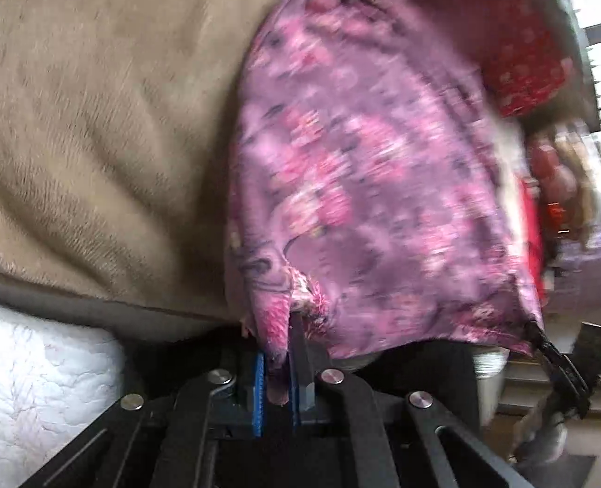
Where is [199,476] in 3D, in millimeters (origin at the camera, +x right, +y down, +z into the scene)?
(-18, 44, 39)

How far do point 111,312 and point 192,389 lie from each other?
0.07 m

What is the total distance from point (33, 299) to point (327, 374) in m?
0.13

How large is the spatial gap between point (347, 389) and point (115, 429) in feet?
0.19

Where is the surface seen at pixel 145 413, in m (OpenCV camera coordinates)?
(-0.037, 0.042, 0.054)

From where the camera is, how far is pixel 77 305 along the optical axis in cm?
9.8

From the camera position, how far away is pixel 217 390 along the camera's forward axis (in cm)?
6.4

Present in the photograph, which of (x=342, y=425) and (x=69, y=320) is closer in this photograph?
(x=342, y=425)

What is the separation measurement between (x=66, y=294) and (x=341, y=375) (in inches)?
4.65

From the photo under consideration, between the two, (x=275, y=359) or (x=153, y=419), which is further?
(x=275, y=359)

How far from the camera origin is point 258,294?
0.09 m

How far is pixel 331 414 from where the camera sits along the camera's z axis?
2.47 inches

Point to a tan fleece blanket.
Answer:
[79, 127]

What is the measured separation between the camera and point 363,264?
137mm

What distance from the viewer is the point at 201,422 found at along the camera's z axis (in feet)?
0.17

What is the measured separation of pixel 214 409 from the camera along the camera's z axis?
2.36 inches

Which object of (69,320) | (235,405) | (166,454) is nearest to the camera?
(166,454)

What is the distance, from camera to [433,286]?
5.89 inches
